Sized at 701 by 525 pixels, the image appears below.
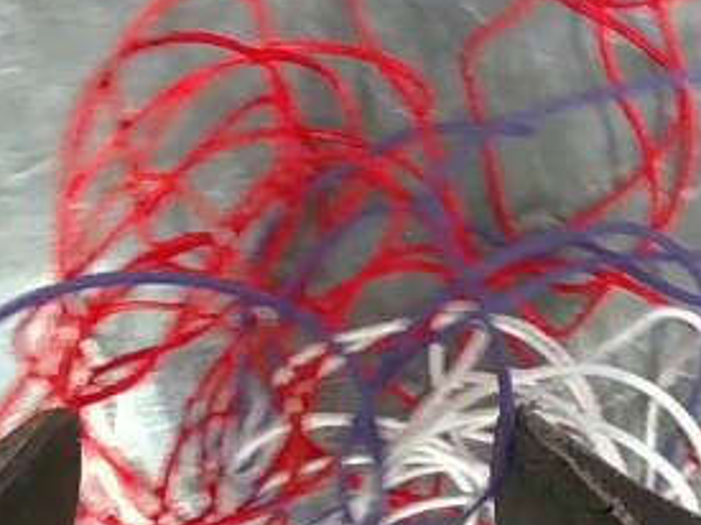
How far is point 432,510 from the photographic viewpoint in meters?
0.21

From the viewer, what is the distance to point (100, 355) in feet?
0.70

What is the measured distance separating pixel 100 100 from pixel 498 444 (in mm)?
110

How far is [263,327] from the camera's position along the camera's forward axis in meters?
0.21

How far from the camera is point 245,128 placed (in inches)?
8.24

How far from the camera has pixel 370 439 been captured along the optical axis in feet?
0.68

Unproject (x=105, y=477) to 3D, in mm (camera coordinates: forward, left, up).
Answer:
(216, 54, -48)

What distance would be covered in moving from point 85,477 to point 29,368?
0.03 m

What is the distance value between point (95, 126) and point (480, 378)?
0.10 metres

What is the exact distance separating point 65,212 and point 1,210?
0.01 metres

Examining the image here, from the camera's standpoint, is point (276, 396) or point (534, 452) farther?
point (276, 396)

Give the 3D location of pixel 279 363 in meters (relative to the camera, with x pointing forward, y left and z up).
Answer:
(0.209, 0.015, -0.021)

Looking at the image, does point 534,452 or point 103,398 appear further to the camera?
point 103,398

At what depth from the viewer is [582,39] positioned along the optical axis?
20.3 centimetres

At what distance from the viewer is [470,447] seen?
20.4 centimetres

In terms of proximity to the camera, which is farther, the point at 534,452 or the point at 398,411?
the point at 398,411

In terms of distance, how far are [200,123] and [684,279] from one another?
0.10 m

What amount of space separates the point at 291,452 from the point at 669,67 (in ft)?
0.36

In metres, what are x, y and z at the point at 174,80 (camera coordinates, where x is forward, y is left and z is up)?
(0.210, 0.037, 0.038)

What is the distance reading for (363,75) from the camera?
0.21 m

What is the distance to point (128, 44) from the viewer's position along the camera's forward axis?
0.21 metres
